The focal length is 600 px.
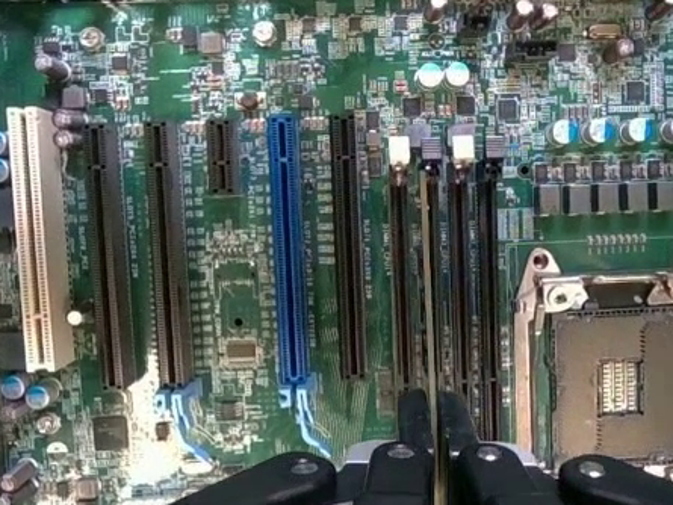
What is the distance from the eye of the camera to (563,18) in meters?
0.20

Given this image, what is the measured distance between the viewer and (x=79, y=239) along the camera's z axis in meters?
0.21

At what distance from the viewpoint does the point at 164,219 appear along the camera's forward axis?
206 mm

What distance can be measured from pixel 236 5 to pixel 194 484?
170 millimetres

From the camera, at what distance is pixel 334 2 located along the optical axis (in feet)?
0.68

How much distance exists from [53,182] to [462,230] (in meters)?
0.14

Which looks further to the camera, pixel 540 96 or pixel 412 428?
pixel 540 96

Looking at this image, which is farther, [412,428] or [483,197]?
[483,197]

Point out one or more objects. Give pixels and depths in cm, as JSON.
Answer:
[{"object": "ram", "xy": [428, 306], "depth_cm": 20.4}, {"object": "CPU socket", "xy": [620, 375], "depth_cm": 20.9}]

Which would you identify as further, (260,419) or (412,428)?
(260,419)

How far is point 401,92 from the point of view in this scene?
207 mm

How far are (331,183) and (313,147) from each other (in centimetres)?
1.5

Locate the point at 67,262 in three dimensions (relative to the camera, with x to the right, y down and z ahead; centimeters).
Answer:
(-9.3, 0.3, 21.4)

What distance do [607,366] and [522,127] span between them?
92 mm

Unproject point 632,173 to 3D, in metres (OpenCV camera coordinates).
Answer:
(0.106, -0.029, 0.205)

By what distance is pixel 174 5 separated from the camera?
8.19 inches

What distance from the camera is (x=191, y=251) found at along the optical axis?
0.704 ft

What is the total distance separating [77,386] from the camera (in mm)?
219
